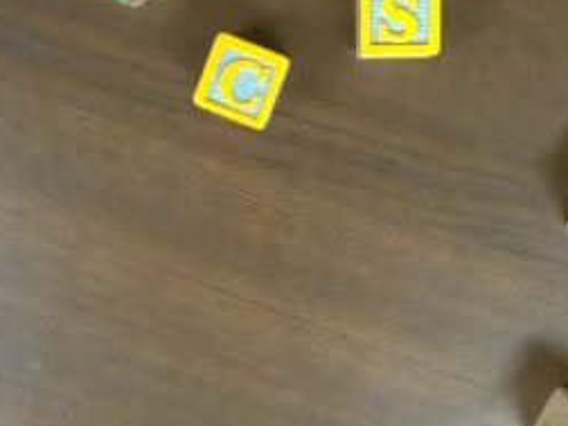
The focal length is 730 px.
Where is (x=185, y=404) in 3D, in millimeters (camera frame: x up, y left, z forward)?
(-89, 46, 341)

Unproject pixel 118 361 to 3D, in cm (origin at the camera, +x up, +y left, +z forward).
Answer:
(-6.9, 7.7, 33.9)

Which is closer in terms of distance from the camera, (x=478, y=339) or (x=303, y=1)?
(x=303, y=1)

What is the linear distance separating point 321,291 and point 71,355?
120 mm

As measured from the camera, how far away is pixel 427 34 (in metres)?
0.278

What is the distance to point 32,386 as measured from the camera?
0.342 m

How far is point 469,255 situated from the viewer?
32.3 cm

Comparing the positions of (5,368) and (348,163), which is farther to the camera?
(5,368)

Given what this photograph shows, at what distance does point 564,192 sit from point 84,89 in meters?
0.213

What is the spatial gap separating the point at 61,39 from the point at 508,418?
0.856 ft

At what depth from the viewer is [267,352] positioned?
1.099ft

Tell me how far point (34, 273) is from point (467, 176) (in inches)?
7.80

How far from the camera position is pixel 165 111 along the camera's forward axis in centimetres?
31.7

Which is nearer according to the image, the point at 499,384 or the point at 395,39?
the point at 395,39

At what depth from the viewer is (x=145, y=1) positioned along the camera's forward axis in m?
0.304

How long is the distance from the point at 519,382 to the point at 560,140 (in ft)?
0.360

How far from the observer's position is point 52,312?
13.21 inches

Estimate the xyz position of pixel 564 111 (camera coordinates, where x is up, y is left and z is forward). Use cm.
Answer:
(4.3, -11.9, 31.1)

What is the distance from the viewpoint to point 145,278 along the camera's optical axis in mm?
331

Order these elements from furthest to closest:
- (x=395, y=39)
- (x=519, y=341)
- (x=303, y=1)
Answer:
(x=519, y=341)
(x=303, y=1)
(x=395, y=39)

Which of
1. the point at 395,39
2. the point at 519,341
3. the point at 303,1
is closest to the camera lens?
the point at 395,39

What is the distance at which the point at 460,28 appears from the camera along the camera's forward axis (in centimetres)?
30.6

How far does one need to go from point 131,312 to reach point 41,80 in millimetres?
111
